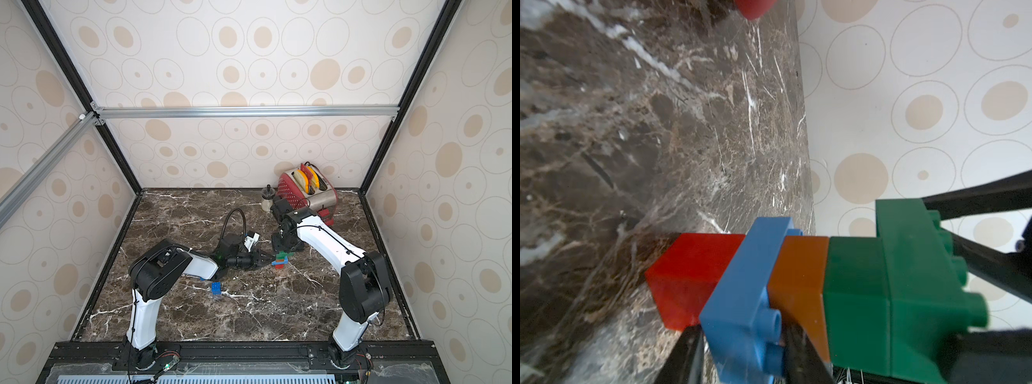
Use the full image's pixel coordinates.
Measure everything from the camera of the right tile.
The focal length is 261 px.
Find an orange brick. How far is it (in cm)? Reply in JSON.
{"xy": [800, 280], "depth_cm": 9.2}
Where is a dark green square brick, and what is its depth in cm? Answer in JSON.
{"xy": [856, 301], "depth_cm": 8.2}
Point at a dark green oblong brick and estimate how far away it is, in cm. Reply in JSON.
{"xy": [921, 280], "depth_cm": 8.1}
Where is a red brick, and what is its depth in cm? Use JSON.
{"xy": [690, 277], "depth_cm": 10.9}
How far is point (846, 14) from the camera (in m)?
0.49
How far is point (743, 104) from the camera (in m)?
0.23
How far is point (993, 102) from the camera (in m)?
0.45
